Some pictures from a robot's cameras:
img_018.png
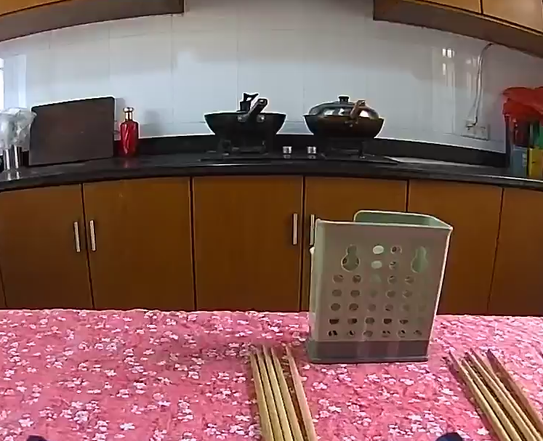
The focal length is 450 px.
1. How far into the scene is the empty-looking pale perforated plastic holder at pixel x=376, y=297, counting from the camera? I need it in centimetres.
about 41.3 cm
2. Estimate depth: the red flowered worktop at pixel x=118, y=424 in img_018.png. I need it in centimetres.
about 30.8 cm
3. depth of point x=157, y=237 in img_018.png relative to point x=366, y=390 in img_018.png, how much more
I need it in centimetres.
about 111.9 cm
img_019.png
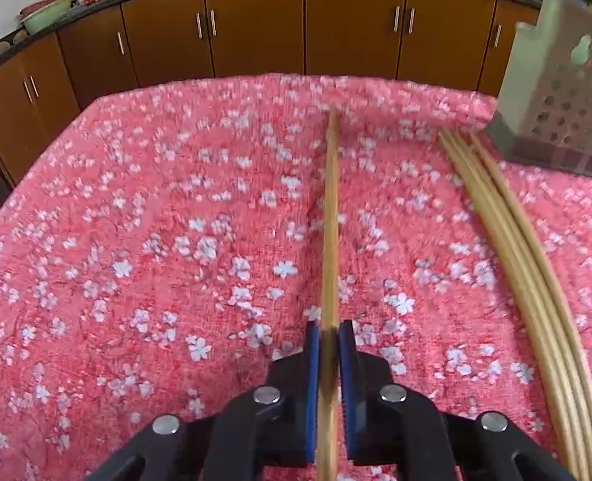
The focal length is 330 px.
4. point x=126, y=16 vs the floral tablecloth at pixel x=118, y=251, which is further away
point x=126, y=16
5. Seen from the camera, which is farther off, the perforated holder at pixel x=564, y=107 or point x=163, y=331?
the perforated holder at pixel x=564, y=107
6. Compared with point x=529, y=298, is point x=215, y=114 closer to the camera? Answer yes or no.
no
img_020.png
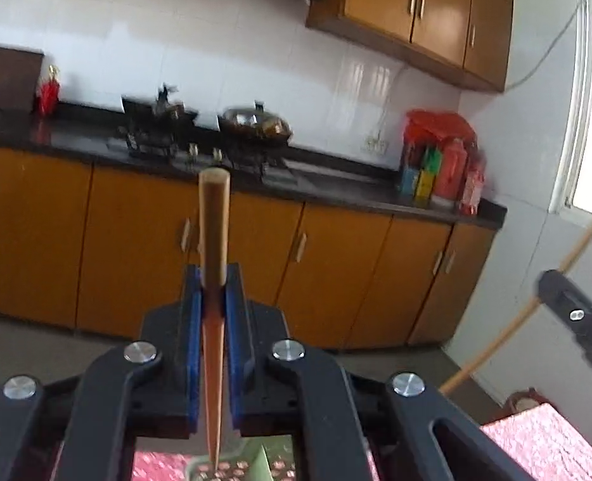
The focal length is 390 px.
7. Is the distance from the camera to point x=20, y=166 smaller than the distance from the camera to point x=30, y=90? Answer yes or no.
yes
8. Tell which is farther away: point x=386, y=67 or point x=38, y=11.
point x=386, y=67
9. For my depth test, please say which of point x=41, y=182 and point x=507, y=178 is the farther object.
point x=507, y=178
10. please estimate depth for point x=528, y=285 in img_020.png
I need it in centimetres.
about 167.3 cm
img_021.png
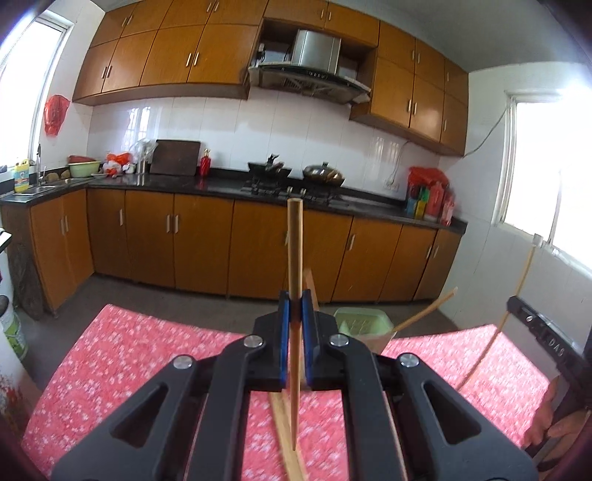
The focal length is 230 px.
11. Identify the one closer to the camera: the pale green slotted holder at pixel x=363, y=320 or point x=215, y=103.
the pale green slotted holder at pixel x=363, y=320
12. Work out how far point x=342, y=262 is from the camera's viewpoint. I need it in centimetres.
about 153.4 cm
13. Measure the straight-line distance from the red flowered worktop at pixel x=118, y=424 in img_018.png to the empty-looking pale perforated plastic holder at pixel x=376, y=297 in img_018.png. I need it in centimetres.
about 25.9 cm
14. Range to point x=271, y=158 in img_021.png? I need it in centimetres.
about 144.2 cm
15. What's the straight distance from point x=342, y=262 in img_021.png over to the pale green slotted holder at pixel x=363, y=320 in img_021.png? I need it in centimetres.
about 120.4 cm
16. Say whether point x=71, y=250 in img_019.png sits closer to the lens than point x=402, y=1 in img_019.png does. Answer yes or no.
yes
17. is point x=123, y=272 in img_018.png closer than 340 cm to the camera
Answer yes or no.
yes
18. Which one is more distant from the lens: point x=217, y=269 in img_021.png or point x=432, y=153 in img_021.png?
point x=432, y=153 in img_021.png
